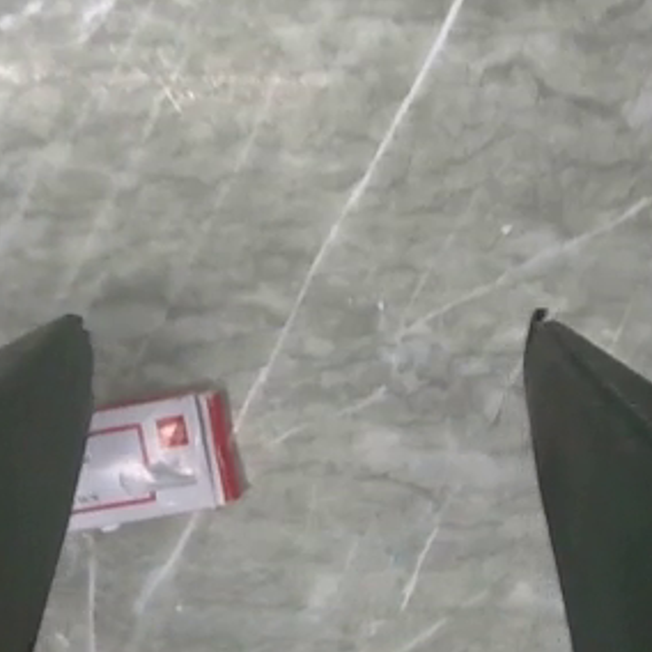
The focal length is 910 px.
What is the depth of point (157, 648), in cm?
31.6
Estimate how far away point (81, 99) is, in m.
0.313
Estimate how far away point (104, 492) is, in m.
0.306
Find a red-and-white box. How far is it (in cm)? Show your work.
Pixel: (161, 458)
Opposite edges: (138, 403), (160, 516)
Apparent size = sqrt((160 - 138)^2 + (516 - 403)^2) = 115 px
Actual size ≈ 3.8 cm
Depth = focal length * actual size / apparent size = 910 * 3.8 / 115 = 30.1 cm
